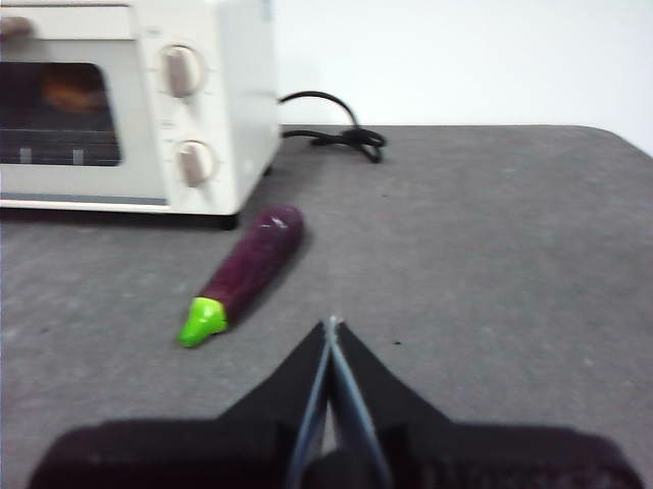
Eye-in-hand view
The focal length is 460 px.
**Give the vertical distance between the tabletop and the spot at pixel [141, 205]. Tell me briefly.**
The spot at pixel [141, 205] is 3.3 cm above the tabletop.

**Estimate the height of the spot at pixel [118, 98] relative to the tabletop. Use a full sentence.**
Measured up from the tabletop, the spot at pixel [118, 98] is at 13.0 cm.

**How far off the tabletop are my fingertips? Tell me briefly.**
The tool tip's height over the tabletop is 13.0 cm.

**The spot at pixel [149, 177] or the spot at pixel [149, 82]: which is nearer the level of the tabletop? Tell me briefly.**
The one that's lower is the spot at pixel [149, 177].

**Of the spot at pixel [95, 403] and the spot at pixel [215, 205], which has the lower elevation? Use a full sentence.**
Of the spot at pixel [95, 403] and the spot at pixel [215, 205], the spot at pixel [95, 403] is lower.

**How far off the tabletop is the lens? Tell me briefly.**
The lens's height over the tabletop is 22.0 cm.

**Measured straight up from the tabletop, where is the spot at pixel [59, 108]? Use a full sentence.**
Relative to the tabletop, the height of the spot at pixel [59, 108] is 12.0 cm.

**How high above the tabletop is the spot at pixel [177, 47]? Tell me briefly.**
The spot at pixel [177, 47] is 17.0 cm above the tabletop.

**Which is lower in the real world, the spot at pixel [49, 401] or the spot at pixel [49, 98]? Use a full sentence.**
Of the spot at pixel [49, 401] and the spot at pixel [49, 98], the spot at pixel [49, 401] is lower.

